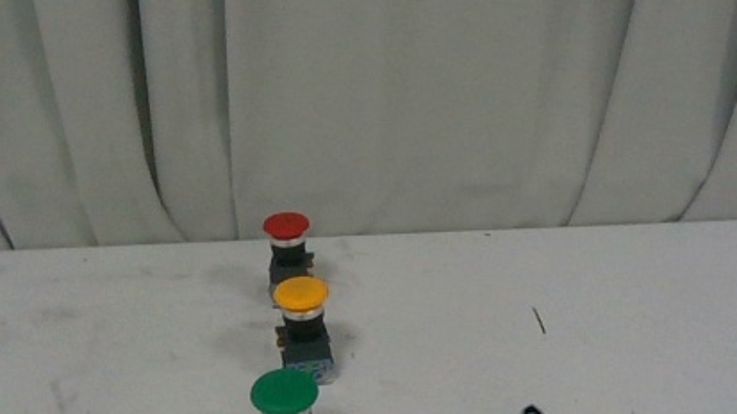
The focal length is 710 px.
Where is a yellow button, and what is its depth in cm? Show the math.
Pixel: (300, 293)
Edge pixels: (273, 294), (327, 294)
Size in the image = 327 - 273 = 54 px
Real size ≈ 3.7 cm
Depth = focal length × real size / size in the image = 710 × 3.7 / 54 = 48.6 cm
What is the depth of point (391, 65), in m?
0.607
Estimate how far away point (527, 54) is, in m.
0.610
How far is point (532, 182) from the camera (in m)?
0.691
